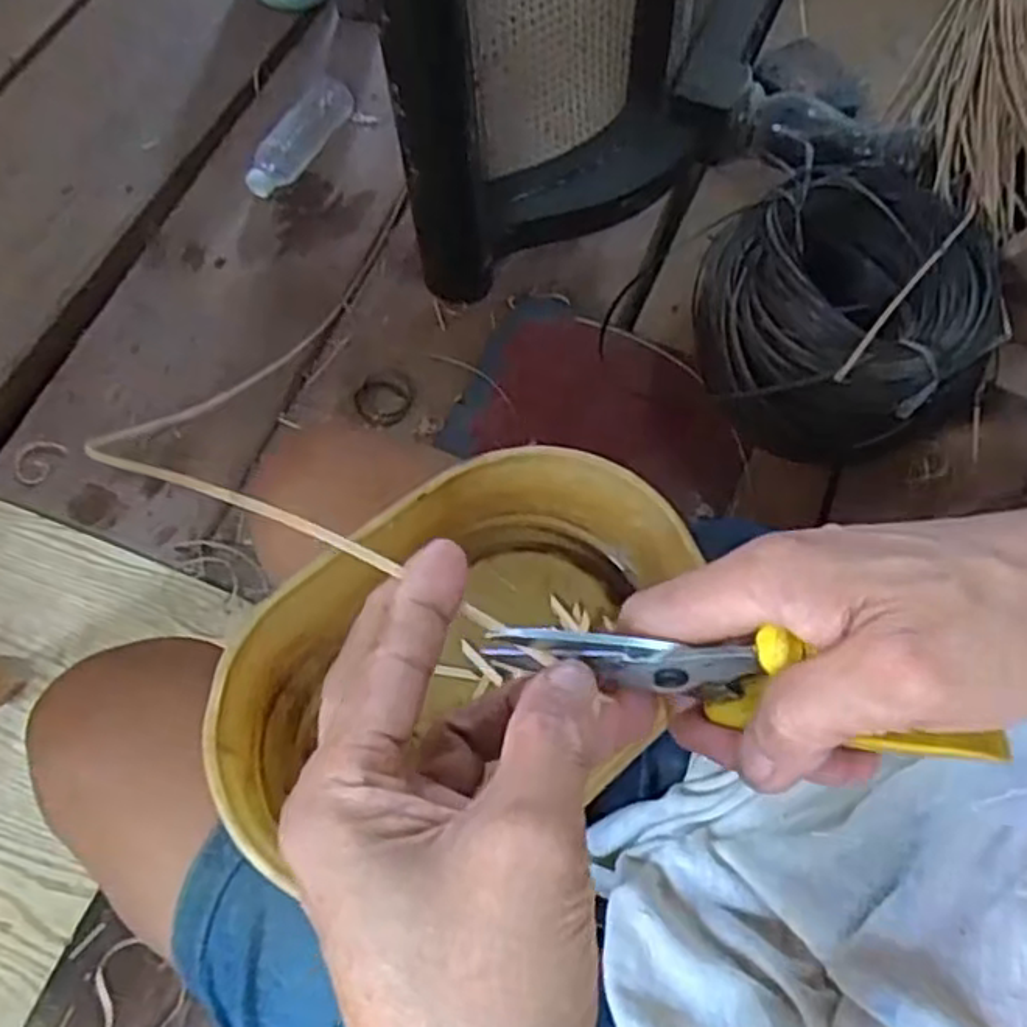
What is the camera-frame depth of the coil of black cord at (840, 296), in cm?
91.2
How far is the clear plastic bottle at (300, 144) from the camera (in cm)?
108.6
